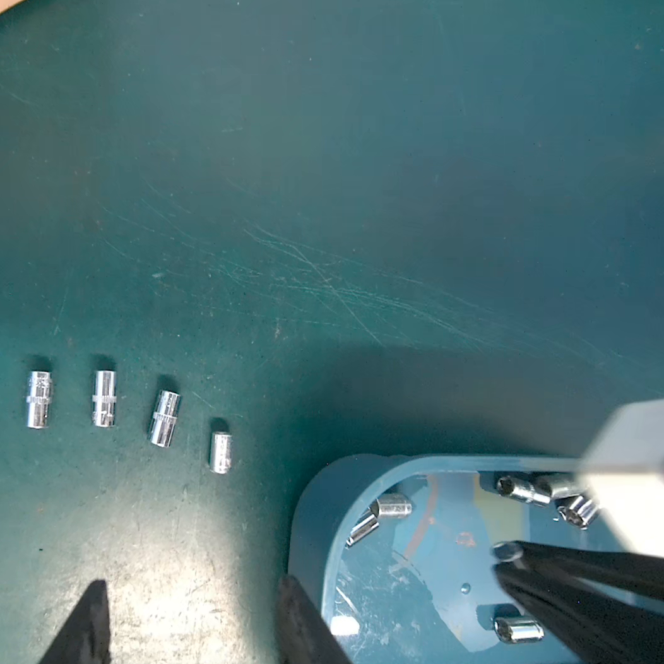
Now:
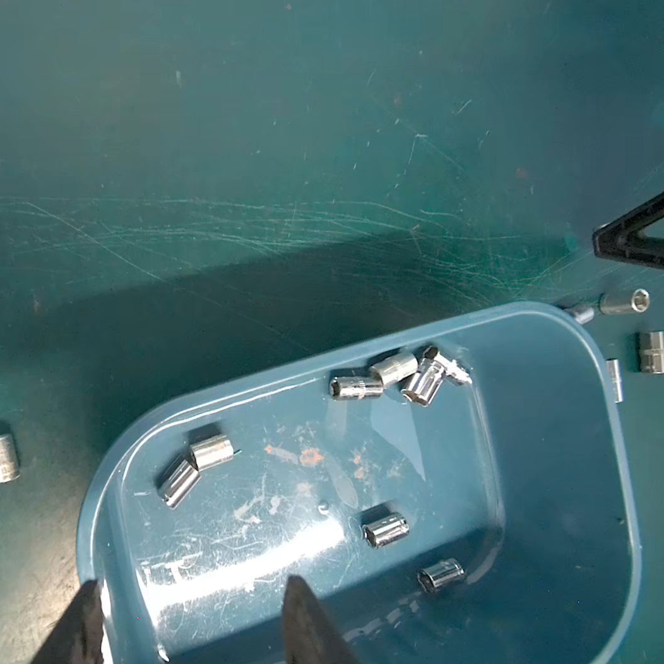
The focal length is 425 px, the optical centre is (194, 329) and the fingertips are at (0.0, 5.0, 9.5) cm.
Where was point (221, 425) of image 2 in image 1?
[400, 486]
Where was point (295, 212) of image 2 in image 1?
[502, 318]
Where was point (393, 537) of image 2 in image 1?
[525, 638]
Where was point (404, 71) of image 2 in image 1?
[623, 225]
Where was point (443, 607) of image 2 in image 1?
out of view
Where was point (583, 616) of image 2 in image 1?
out of view
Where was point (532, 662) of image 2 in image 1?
out of view
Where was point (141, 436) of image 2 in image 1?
[373, 480]
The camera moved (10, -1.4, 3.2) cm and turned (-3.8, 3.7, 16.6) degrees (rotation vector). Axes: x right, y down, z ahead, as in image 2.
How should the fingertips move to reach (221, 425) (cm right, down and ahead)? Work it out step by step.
In image 1: (400, 486)
Lens distortion: small
With the camera's turn undone = (400, 486) rotated by (3.8, -3.7, -16.6) degrees = (394, 393)
Parallax in x = 394 - 221 = 173 px
Pixels from centre = 394 - 194 = 200 px
Depth = (focal length * move right - pixels from centre * move ahead) / parallax = (425 * 10 - 200 * 3.2) / 173 = (4250 - 640) / 173 = 3610 / 173 = 20.9 cm
Right of the camera ≈ 1.3 cm
Down from the camera ≈ 4.4 cm
Offset = (right, down, depth) - fingertips = (1.3, 4.4, 20.9) - (0.0, 5.0, 9.5) = (1.3, -0.6, 11.4) cm
Between the fingers? no
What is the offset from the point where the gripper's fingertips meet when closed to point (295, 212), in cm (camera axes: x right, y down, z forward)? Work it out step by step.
In image 1: (502, 318)
Lens distortion: small
With the camera's turn undone = (502, 318) rotated by (3.8, -3.7, -16.6) degrees = (446, 210)
Parallax in x = 446 - 295 = 151 px
Pixels from centre = 446 - 194 = 252 px
Depth = (focal length * move right - pixels from centre * move ahead) / parallax = (425 * 10 - 252 * 3.2) / 151 = (4250 - 806.4) / 151 = 3443.6 / 151 = 22.8 cm
Right of the camera ≈ 5.4 cm
Down from the camera ≈ -5.9 cm
Offset = (right, down, depth) - fingertips = (5.4, -5.9, 22.8) - (0.0, 5.0, 9.5) = (5.4, -10.9, 13.3) cm
Between the fingers? no
